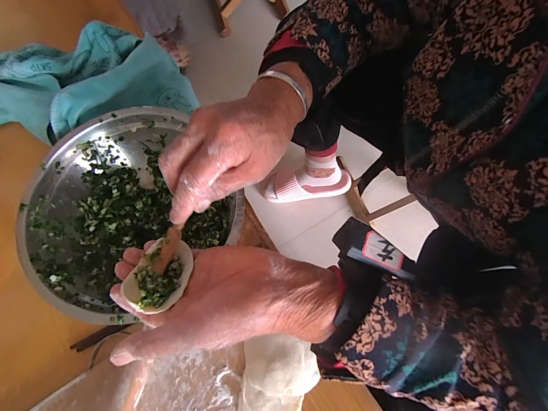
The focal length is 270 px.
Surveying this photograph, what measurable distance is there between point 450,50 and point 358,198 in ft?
1.968

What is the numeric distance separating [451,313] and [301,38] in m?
0.274

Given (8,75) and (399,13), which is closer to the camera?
(399,13)

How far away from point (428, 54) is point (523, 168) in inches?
4.68

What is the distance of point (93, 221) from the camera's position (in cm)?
33.9

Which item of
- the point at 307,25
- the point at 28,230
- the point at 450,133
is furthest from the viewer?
the point at 28,230

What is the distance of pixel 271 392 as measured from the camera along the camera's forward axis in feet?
0.907

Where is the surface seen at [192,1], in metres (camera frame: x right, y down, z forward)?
(-0.275, -0.690, 0.909)

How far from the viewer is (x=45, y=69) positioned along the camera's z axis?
1.164 ft

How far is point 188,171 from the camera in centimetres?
19.6

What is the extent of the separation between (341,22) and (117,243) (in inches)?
14.07

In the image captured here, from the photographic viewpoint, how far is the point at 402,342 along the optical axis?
18.6 centimetres

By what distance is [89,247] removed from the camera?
32.4 centimetres

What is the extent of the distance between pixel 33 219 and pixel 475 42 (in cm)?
44.7

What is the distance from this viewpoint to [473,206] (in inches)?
9.12

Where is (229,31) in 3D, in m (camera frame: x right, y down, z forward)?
(-0.169, -0.659, 1.012)

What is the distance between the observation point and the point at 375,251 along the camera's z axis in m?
0.216

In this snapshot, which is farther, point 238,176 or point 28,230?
point 28,230

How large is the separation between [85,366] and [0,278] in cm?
16.2

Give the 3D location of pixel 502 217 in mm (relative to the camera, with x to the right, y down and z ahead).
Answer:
(173, 9, 203)

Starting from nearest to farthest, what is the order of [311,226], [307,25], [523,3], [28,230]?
[523,3] < [307,25] < [28,230] < [311,226]

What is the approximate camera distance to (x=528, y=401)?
0.178m

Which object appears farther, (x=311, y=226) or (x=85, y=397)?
(x=311, y=226)
